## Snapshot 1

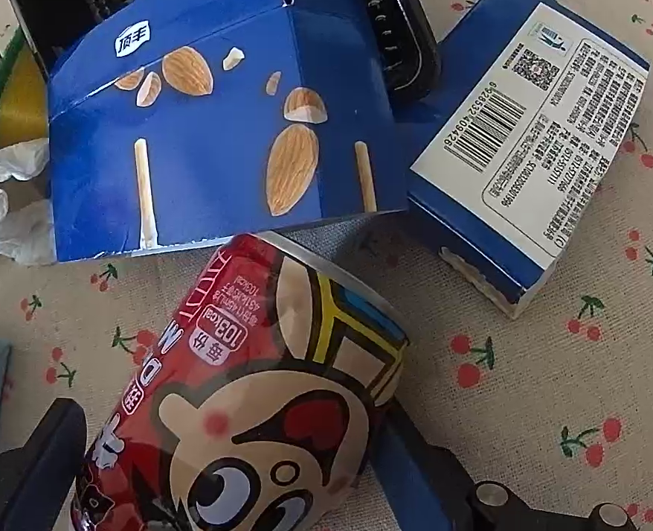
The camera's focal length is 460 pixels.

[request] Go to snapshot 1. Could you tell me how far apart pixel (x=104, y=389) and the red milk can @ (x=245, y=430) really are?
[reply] Approximately 8.1 cm
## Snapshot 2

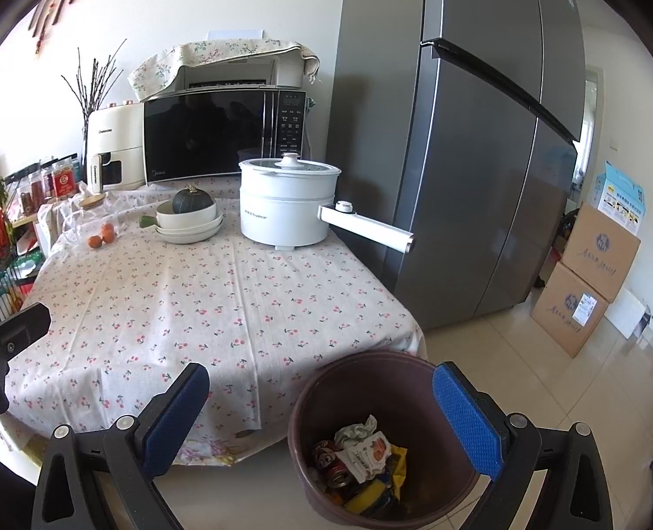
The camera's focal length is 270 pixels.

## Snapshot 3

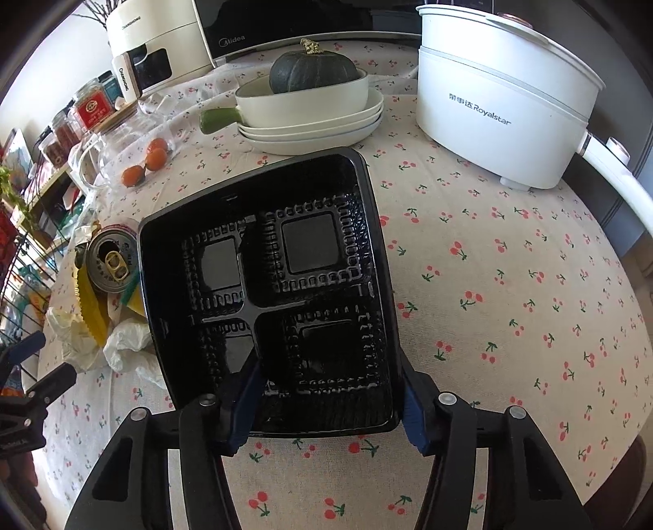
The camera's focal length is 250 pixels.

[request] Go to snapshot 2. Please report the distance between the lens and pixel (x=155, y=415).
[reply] Approximately 6.3 cm
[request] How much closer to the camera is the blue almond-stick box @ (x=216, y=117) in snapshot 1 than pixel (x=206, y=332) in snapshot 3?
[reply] 2.7 cm
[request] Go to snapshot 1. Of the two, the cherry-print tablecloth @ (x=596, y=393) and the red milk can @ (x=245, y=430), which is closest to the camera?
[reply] The red milk can
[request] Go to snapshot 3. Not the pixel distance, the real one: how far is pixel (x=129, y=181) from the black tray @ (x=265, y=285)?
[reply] Approximately 34.5 cm
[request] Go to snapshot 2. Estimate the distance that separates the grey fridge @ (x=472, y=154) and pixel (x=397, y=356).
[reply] Approximately 47.9 cm
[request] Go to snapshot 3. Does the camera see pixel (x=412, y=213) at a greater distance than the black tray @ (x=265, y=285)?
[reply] Yes
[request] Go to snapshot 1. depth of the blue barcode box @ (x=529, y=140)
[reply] Approximately 10.1 cm
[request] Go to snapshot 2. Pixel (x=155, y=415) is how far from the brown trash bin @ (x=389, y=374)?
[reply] Approximately 37.7 cm
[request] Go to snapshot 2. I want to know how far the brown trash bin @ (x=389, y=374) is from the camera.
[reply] Approximately 38.5 cm
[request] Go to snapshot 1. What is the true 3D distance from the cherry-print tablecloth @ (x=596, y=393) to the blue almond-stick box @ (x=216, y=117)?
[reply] Approximately 11.4 cm
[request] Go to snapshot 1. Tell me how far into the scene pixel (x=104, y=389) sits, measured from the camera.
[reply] Approximately 13.6 cm
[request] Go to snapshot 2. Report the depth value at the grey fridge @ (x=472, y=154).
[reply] Approximately 51.8 cm
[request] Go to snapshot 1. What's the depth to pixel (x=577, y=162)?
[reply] Approximately 9.7 cm
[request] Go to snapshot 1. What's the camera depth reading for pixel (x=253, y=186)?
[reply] Approximately 9.1 cm
